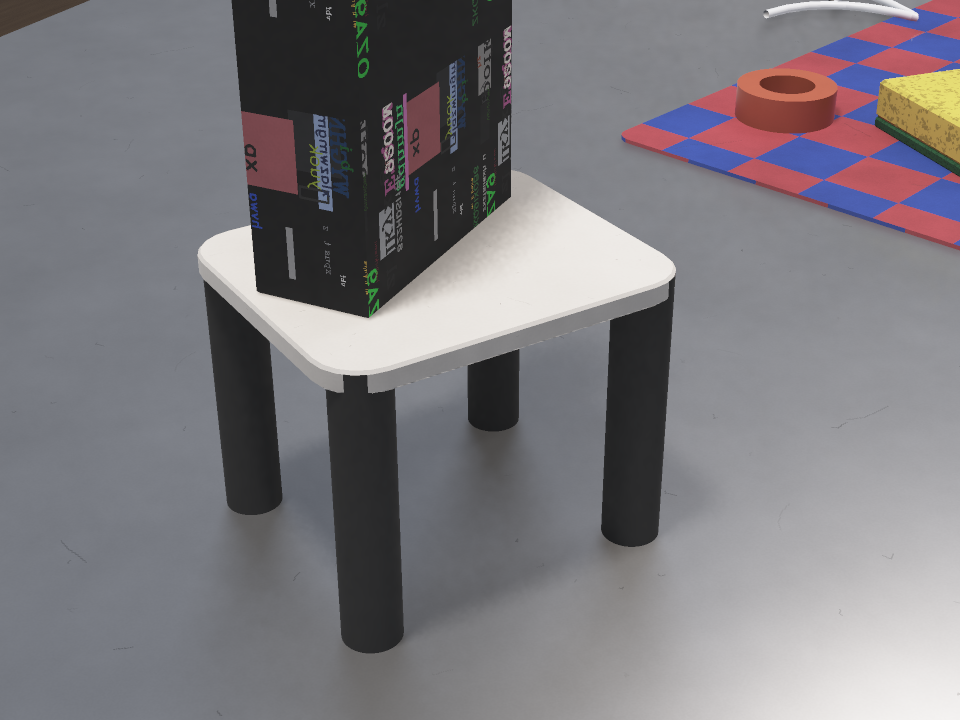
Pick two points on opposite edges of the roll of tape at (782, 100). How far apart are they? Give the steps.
Physical size ≈ 5.6 cm
Edges: (736, 96), (835, 105)
Size in pixels = sqrt((835 - 736)^2 + (105 - 96)^2) = 99 px
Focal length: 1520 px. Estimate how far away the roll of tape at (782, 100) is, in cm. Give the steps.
Depth = focal length * physical size / size in pixels = 1520 * 5.6 / 99 = 86.0 cm
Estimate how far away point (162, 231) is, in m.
0.75
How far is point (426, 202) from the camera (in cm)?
47.3
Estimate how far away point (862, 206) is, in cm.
77.1
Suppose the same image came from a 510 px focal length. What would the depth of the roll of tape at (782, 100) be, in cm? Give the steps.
Depth = focal length * physical size / size in pixels = 510 * 5.6 / 99 = 28.8 cm
